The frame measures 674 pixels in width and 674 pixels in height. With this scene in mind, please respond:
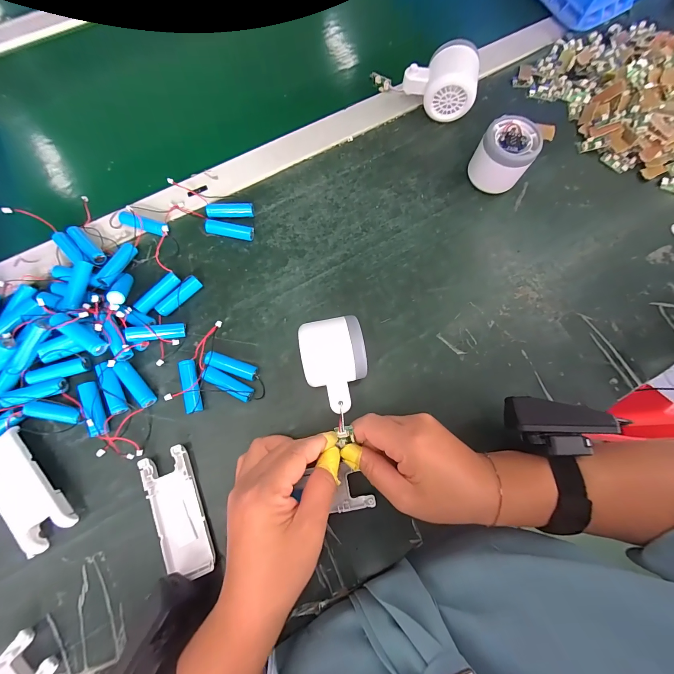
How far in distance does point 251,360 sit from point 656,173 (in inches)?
20.50

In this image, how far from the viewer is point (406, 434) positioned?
228 mm

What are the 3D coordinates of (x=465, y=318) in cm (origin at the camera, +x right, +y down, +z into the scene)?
(13.6, -2.0, 32.2)

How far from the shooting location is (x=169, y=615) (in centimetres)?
21.6

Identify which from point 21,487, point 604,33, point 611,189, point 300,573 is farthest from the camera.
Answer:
point 604,33

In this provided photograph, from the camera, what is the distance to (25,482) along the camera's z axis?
0.835ft

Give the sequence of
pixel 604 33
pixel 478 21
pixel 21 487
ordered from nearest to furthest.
1. pixel 21 487
2. pixel 604 33
3. pixel 478 21

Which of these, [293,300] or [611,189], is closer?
[293,300]

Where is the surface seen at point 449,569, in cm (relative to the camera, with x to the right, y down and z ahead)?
(8.8, 18.1, 23.5)

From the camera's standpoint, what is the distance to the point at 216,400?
0.975ft

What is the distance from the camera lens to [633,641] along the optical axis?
160mm

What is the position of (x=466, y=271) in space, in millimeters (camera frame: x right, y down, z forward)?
(144, -72, 335)

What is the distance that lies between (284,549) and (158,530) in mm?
140

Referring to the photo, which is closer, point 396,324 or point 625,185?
point 396,324

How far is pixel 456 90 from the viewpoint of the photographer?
34.4cm

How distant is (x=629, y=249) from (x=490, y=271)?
164 mm

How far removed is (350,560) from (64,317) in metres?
0.33

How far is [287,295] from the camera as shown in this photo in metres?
0.33

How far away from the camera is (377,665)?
19.2 centimetres

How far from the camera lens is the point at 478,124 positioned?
38.4 centimetres

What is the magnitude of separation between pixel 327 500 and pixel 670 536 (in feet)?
0.78

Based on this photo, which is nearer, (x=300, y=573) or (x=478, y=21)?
(x=300, y=573)

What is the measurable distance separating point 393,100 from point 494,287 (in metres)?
0.28
